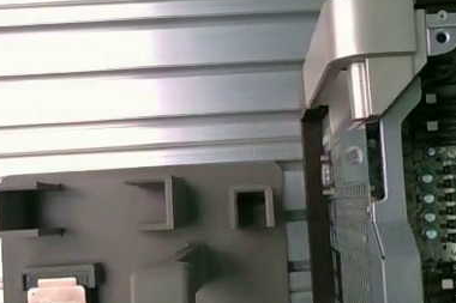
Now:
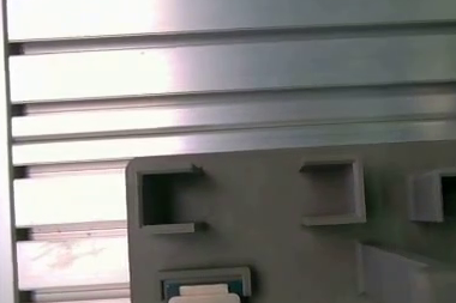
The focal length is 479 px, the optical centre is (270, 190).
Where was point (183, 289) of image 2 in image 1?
[40, 281]
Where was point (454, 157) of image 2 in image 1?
[269, 174]
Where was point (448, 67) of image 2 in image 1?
[267, 100]
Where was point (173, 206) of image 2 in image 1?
[40, 214]
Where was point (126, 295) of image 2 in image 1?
[1, 287]
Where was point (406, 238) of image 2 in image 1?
[227, 241]
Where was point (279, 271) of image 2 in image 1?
[122, 267]
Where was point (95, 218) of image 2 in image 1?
out of view
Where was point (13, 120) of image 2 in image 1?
out of view
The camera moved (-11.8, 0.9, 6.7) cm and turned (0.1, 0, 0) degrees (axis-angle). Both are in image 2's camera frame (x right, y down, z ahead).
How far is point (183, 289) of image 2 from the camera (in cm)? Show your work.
In image 1: (40, 281)
Lens distortion: small
With the camera's turn undone = (40, 281) rotated by (-0.1, 0, 0) degrees = (40, 282)
Parallax in x = 40 - 183 = -143 px
Pixels from centre = 40 - 270 = -230 px
Depth = (focal length * move right - pixels from centre * move ahead) / parallax = (479 * (-11.8) - (-230) * 6.7) / (-143) = (-5652.2 - (-1541)) / (-143) = -4111.2 / (-143) = 28.7 cm
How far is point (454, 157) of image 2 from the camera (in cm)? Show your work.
In image 1: (269, 174)
Lens distortion: small
With the camera's turn undone = (269, 174) rotated by (-0.1, 0, 0) degrees = (269, 175)
Parallax in x = 269 - 454 = -185 px
Pixels from centre = 269 - 270 = -1 px
Depth = (focal length * move right - pixels from centre * move ahead) / parallax = (479 * (-11.8) - (-1) * 6.7) / (-185) = (-5652.2 - (-6.7)) / (-185) = -5645.5 / (-185) = 30.5 cm
